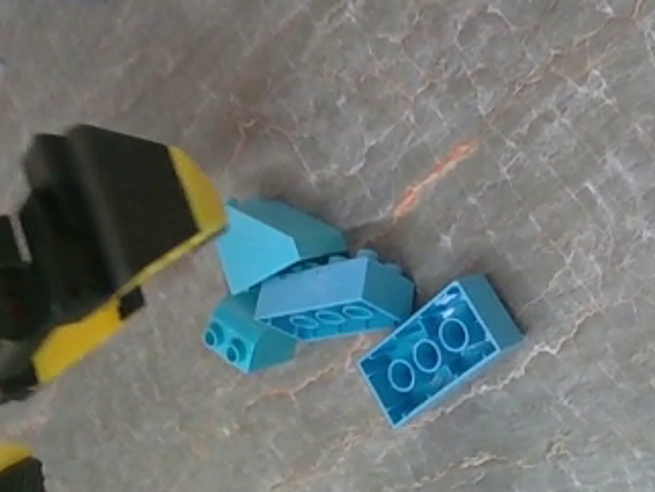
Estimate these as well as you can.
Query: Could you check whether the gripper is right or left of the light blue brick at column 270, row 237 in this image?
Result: right
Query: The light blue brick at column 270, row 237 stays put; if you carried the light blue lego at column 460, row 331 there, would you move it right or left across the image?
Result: left
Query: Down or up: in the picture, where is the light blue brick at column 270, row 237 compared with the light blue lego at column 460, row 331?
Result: up
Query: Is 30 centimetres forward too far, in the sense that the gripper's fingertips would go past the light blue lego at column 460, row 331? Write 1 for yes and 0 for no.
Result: 1
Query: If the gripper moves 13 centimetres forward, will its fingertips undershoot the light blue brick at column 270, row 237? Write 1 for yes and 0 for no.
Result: 1
